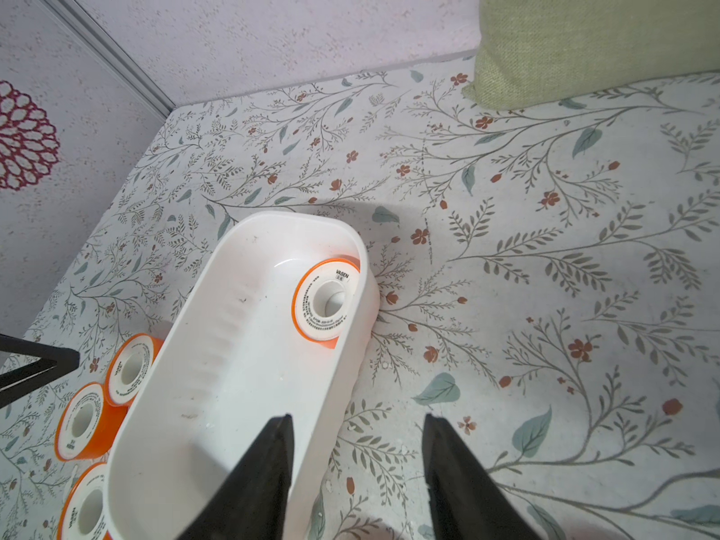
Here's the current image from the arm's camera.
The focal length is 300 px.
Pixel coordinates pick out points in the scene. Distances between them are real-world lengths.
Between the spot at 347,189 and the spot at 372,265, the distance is 10.4 cm.
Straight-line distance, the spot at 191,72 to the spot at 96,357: 51.2 cm.
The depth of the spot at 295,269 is 32.3 cm.
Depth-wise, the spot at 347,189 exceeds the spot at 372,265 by 5.7 cm.
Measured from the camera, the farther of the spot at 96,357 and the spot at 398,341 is the spot at 96,357.
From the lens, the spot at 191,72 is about 58.9 cm away.
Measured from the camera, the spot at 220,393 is 29.5 cm away.
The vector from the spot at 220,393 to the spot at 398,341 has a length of 18.3 cm.
